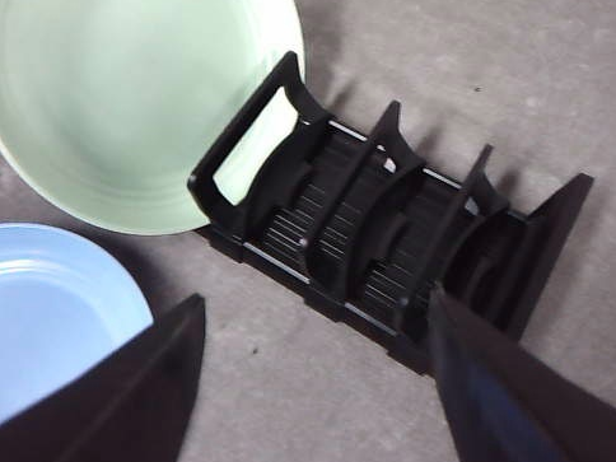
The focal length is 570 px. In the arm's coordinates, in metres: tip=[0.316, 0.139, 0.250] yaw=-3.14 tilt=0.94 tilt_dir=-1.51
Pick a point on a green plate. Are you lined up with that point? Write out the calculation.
Green plate: pixel (130, 9)
Where the gripper would land, going straight down: (343, 450)
Error right in the picture ≈ -0.116 m
Error up in the picture ≈ 0.215 m
Picture right, in the arm's axes = (cos(yaw), sin(yaw)) = (cos(-3.14), sin(-3.14)) = (-1.000, -0.002)
Picture up, in the arm's axes = (-sin(yaw), cos(yaw)) = (0.002, -1.000)
Move = error right * picture right + error up * picture up = -0.116 * (-1.000, -0.002) + 0.215 * (0.002, -1.000) = (0.116, -0.215) m
New position = tip + move = (0.316, 0.139) + (0.116, -0.215) = (0.432, -0.076) m
Length of the move = sqrt(0.116^2 + (-0.215)^2) = 0.244 m
Lined up (within 0.02 m)? 0.244 >= 0.02, so no
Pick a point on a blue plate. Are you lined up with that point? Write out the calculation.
Blue plate: pixel (12, 308)
Where the gripper would land, going straight down: (343, 450)
Error right in the picture ≈ -0.195 m
Error up in the picture ≈ 0.073 m
Picture right, in the arm's axes = (cos(yaw), sin(yaw)) = (cos(-3.14), sin(-3.14)) = (-1.000, -0.002)
Picture up, in the arm's axes = (-sin(yaw), cos(yaw)) = (0.002, -1.000)
Move = error right * picture right + error up * picture up = -0.195 * (-1.000, -0.002) + 0.073 * (0.002, -1.000) = (0.195, -0.073) m
New position = tip + move = (0.316, 0.139) + (0.195, -0.073) = (0.511, 0.066) m
Length of the move = sqrt(0.195^2 + (-0.073)^2) = 0.208 m
Lined up (within 0.02 m)? 0.208 >= 0.02, so no
